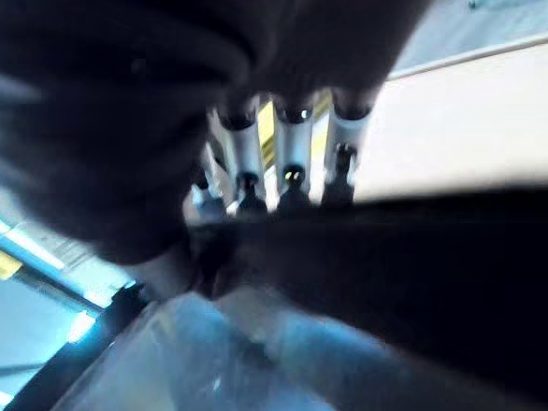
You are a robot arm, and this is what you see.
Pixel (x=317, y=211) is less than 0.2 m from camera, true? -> Yes.
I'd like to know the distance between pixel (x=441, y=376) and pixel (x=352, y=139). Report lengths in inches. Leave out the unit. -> 3.3
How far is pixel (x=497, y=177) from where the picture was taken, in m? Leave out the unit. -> 0.200
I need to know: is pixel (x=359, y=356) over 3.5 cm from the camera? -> Yes.
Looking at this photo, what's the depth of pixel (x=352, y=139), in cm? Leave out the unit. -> 11.8
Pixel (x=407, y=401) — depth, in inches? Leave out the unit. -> 2.5
